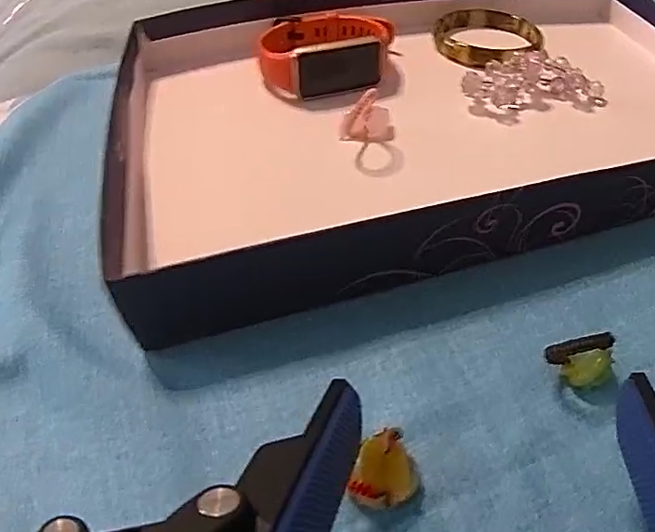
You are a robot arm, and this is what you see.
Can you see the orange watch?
yes

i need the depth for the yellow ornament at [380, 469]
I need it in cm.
roughly 13 cm

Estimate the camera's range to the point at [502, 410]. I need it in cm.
roughly 15 cm

